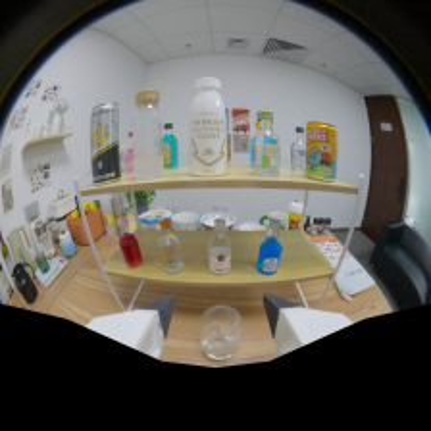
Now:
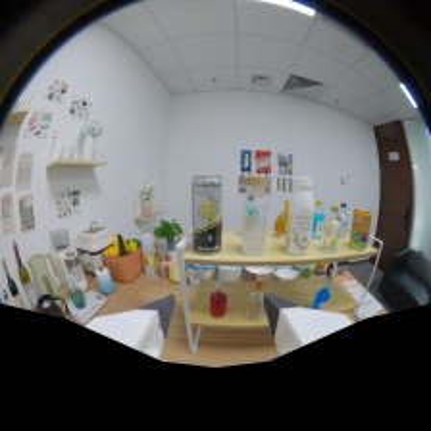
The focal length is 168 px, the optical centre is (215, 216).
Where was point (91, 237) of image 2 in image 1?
[57, 204]
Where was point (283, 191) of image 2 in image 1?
hidden
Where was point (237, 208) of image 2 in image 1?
hidden
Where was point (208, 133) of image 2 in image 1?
[183, 95]
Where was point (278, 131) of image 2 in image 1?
[256, 90]
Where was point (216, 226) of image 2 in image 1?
[106, 151]
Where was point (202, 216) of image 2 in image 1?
[93, 143]
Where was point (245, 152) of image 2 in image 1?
hidden
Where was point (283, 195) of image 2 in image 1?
hidden
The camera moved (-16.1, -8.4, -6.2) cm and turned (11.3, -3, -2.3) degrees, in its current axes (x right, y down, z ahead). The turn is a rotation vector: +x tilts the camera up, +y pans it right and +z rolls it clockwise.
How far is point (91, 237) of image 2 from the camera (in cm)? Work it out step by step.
Match in image 1: (57, 204)
Lens distortion: too large to triangulate
Depth: about 64.8 cm
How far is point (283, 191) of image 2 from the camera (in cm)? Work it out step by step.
Match in image 1: hidden, so can't triangulate
Depth: about 200.2 cm
